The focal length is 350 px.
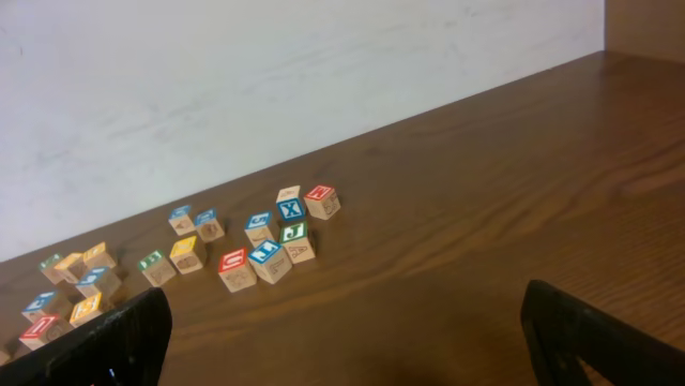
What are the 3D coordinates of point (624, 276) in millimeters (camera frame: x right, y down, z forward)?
(212, 63, 256)

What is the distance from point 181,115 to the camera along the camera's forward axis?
560 millimetres

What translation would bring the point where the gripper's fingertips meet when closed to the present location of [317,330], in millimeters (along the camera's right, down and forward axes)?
(-19, 85, 204)

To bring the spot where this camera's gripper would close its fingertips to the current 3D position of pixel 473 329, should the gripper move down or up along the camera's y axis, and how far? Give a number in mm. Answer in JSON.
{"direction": "down", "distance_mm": 68}

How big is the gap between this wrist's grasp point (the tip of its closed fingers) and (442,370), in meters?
0.185

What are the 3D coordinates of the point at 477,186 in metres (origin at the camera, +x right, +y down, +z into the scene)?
(0.160, -0.006, 0.400)

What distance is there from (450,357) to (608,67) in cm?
56.6

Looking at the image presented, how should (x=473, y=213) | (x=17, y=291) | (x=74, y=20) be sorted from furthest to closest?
(x=17, y=291)
(x=74, y=20)
(x=473, y=213)

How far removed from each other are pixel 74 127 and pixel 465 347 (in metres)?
0.624

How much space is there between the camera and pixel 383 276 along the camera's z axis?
0.328 m

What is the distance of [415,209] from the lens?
39.8cm

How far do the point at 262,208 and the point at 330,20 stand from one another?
30.2 cm

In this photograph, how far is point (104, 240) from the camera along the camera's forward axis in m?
0.579

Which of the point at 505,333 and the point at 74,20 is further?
the point at 74,20

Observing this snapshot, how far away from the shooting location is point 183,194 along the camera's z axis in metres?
0.626

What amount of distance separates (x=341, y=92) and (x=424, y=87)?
0.477 ft

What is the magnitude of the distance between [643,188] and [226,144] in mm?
556

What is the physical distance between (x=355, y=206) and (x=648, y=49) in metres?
0.539

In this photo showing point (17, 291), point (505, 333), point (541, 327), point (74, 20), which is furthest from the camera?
point (17, 291)

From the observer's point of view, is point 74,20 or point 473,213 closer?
point 473,213

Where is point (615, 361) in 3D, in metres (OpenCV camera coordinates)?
(0.051, 0.032, 0.064)

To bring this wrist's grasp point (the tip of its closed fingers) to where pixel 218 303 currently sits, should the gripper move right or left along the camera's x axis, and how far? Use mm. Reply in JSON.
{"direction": "left", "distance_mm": 127}

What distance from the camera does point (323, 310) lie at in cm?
31.6

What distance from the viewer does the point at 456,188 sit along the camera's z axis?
408 mm

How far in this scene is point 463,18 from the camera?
55.8 cm

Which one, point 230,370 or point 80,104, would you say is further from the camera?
point 80,104

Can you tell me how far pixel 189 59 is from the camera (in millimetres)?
523
